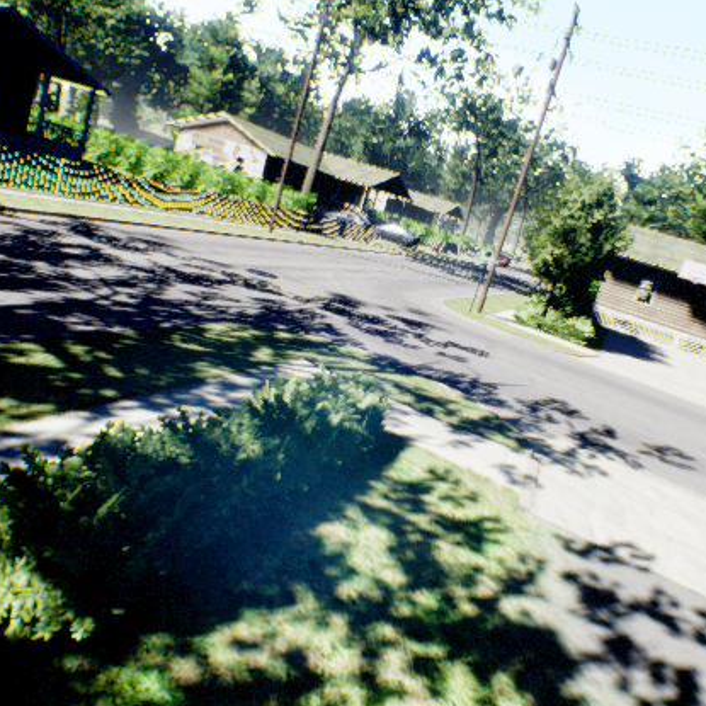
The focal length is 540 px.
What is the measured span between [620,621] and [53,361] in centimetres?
704

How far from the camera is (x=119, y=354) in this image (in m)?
8.01

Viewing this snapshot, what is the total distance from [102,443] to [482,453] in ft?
17.3

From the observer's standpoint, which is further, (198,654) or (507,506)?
(507,506)

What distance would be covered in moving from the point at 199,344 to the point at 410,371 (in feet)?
13.4

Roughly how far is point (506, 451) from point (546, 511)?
143cm

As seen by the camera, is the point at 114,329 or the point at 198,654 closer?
the point at 198,654

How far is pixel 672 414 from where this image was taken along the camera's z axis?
14095 mm

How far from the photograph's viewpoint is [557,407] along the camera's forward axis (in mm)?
11680

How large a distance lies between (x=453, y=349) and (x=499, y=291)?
70.0 feet

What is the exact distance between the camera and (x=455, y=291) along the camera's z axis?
27.3 meters

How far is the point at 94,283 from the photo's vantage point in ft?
37.3

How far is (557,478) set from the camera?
7877 mm

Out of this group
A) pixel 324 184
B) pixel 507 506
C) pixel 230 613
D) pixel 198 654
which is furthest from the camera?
pixel 324 184

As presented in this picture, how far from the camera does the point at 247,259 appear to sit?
19025 mm

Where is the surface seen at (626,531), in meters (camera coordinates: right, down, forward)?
(3.58, 2.32, 6.90)

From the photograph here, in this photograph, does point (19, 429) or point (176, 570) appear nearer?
point (176, 570)

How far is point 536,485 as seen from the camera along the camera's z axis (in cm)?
753

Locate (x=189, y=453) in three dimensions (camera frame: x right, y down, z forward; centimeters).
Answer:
(-132, 81, 481)

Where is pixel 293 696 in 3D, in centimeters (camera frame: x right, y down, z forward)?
(-35, 217, 372)

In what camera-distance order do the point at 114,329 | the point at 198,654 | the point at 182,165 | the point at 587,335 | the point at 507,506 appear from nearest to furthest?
the point at 198,654 → the point at 507,506 → the point at 114,329 → the point at 587,335 → the point at 182,165

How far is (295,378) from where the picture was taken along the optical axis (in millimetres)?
6487

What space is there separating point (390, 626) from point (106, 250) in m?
12.7
